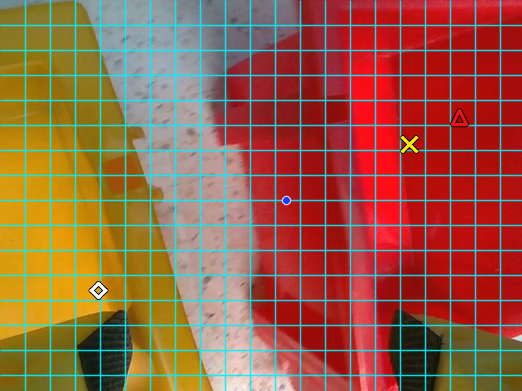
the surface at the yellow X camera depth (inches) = 8.5
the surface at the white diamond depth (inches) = 5.9
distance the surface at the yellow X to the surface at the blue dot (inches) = 4.2
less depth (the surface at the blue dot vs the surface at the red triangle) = surface at the blue dot
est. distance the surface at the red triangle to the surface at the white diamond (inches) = 7.0
